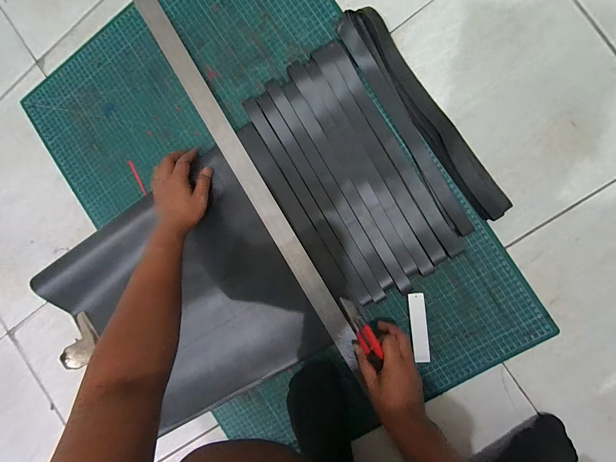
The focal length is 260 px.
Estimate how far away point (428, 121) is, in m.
0.409
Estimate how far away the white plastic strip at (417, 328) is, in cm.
44.8
